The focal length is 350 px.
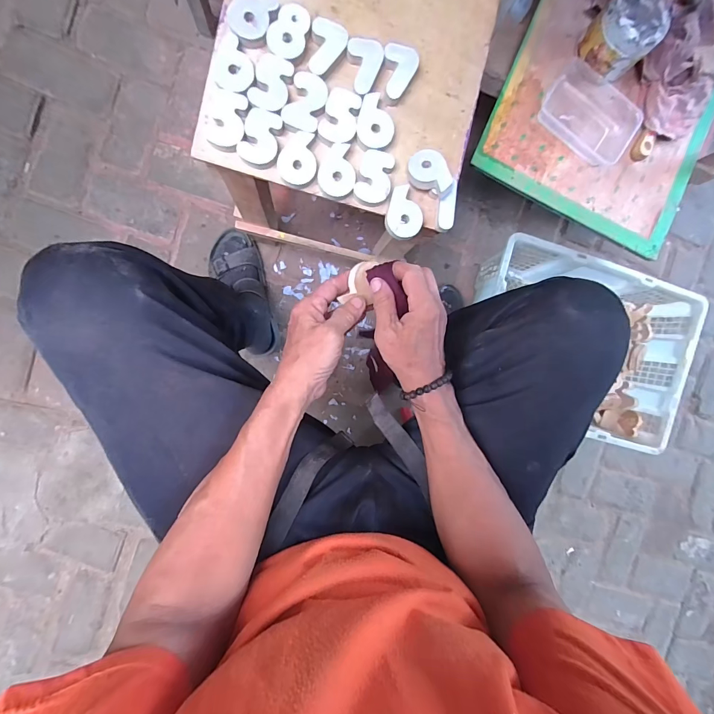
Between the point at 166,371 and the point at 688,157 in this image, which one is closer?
the point at 166,371

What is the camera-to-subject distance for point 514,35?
657 millimetres

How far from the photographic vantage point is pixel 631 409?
846 millimetres

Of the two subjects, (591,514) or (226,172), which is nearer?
(226,172)

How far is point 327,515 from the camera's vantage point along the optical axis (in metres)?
0.37

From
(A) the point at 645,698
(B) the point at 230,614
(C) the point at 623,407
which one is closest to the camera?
(A) the point at 645,698

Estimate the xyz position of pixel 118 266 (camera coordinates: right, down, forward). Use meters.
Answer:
(-0.195, -0.074, 0.288)

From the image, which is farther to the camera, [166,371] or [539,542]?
[539,542]

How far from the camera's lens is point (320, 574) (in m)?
0.30

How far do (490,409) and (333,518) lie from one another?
206mm

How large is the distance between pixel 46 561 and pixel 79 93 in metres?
1.02

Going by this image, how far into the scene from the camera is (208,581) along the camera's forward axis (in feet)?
0.96

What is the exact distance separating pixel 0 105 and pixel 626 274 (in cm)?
133.2

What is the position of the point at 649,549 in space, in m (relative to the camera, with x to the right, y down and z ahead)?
(0.834, 0.548, 1.003)

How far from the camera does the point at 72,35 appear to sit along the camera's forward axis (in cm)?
72.7

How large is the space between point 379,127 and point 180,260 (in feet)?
1.71

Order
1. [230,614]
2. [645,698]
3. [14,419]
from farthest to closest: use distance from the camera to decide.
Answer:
[14,419] → [230,614] → [645,698]

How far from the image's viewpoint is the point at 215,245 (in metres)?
0.75

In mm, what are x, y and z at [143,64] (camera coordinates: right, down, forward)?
(-452, -621, 746)

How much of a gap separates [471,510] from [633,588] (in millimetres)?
1065

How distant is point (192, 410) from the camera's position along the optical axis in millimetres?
321

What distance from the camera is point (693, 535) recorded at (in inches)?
40.67

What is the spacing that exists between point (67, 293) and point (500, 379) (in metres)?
0.40
